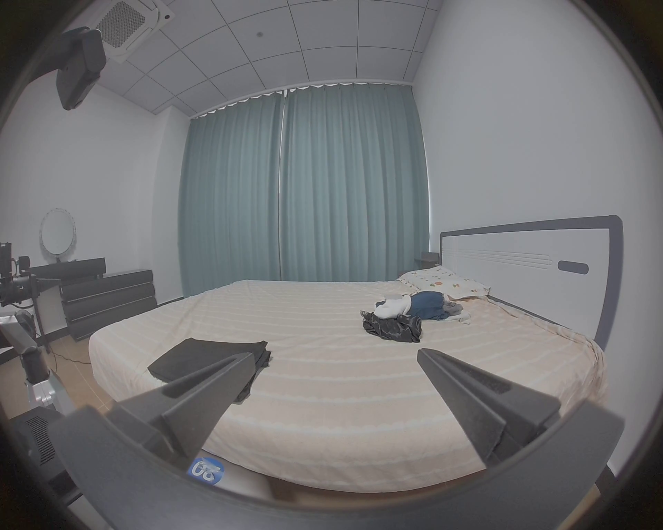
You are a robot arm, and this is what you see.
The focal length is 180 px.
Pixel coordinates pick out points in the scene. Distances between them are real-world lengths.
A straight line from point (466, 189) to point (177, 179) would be 3.43 meters long.
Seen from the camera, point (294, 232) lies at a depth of 1.98 meters.
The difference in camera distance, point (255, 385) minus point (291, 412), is 0.07 meters.
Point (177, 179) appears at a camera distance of 1.93 meters.
